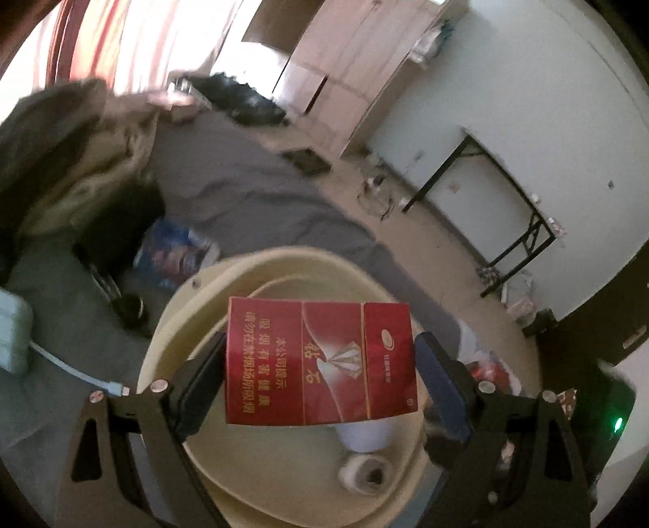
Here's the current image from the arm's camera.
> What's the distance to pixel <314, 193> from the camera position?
The depth is 14.2 in.
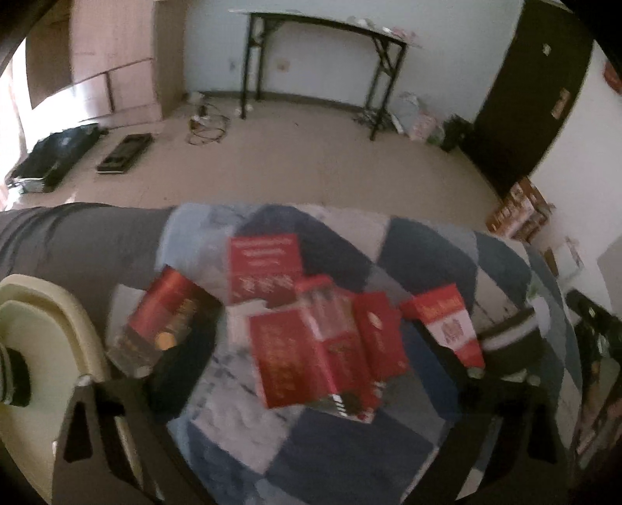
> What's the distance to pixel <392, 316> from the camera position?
The depth is 5.7 in.
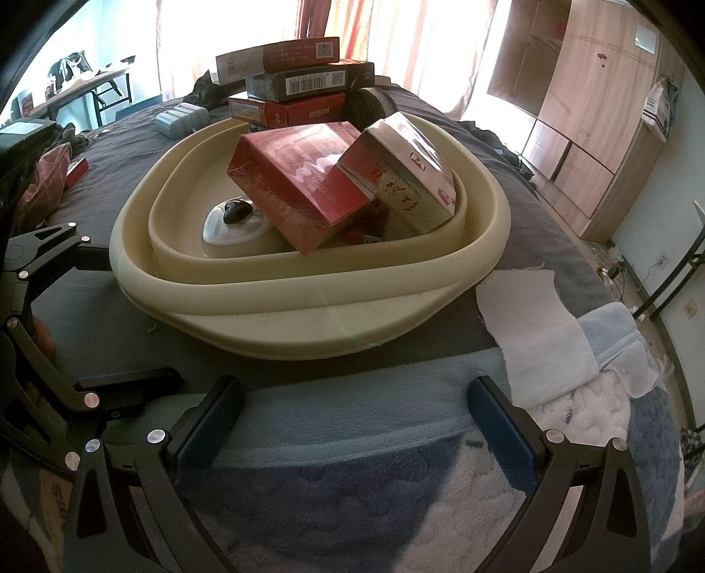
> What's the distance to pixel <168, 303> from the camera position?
The depth is 3.9 in.
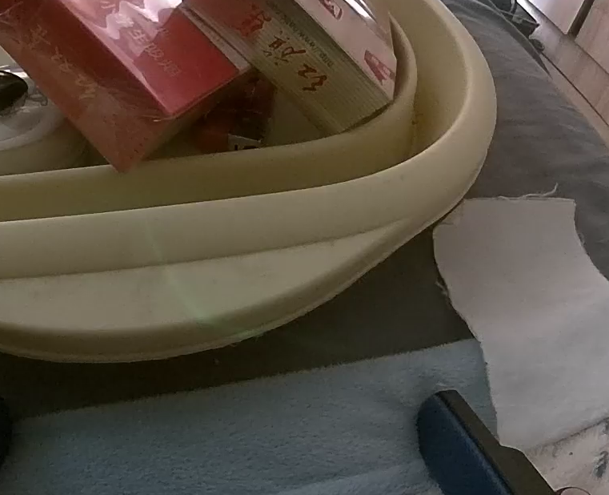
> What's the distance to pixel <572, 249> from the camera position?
The depth is 6.2 in.
